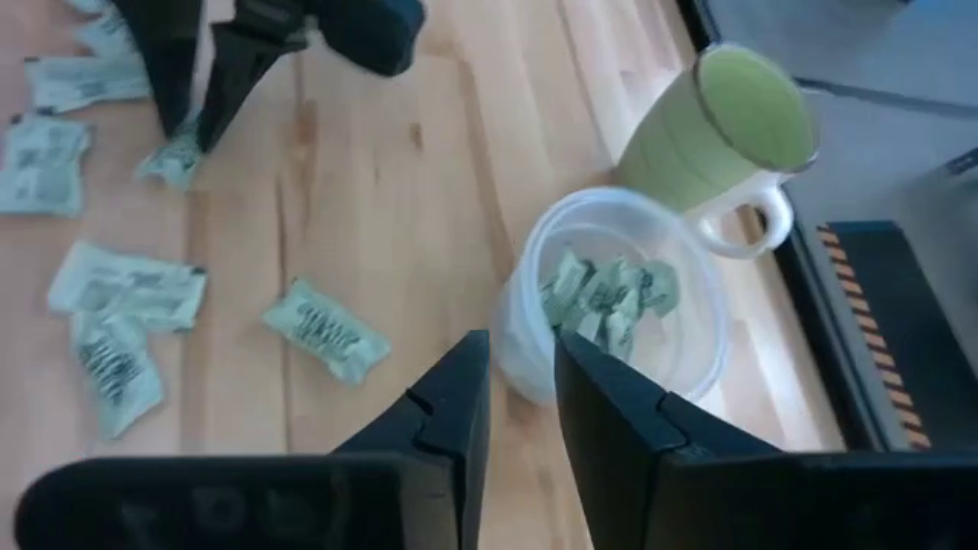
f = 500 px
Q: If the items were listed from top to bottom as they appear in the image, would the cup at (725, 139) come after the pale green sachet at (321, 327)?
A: No
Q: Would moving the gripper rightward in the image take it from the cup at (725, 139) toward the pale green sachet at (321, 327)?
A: No
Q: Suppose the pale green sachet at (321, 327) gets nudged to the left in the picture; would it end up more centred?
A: No
